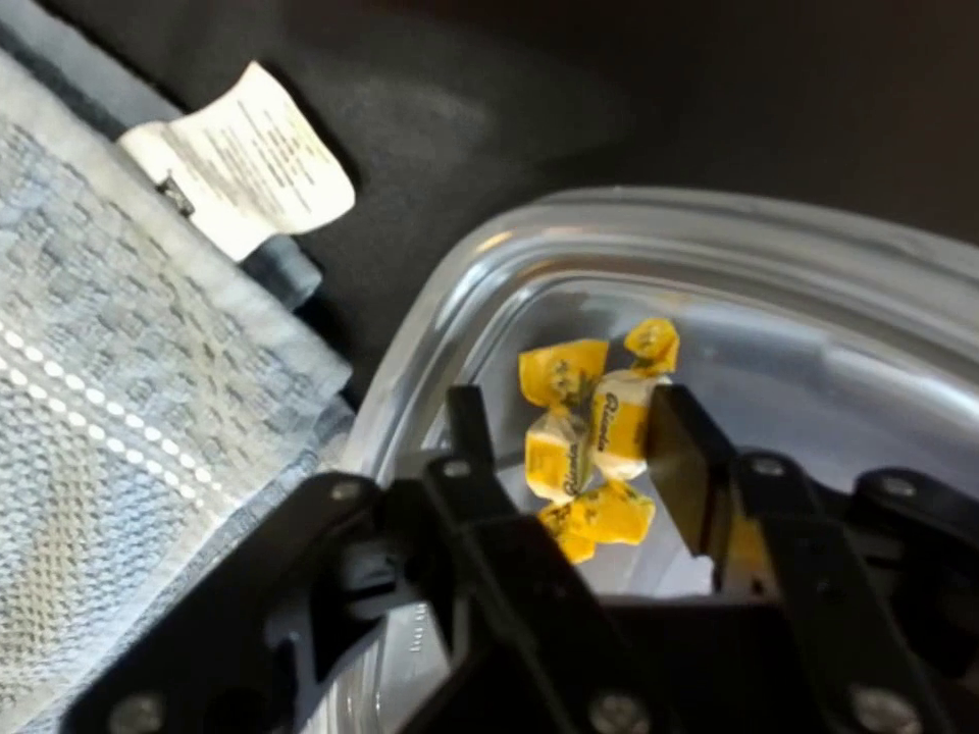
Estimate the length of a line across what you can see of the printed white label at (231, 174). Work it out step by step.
Actual span ≈ 3.1 cm
Endpoints: (189, 206), (307, 120)
Span in pixels = √((307 - 189)² + (206 - 120)²) = 146 px
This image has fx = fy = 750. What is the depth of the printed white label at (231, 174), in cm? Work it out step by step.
Depth = focal length × actual span / span in pixels = 750 × 3.1 / 146 = 15.9 cm
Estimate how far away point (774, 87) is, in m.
0.160
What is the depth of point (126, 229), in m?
0.162
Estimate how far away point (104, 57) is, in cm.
15.9
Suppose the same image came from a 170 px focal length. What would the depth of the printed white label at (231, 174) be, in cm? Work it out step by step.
Depth = focal length × actual span / span in pixels = 170 × 3.1 / 146 = 3.6 cm
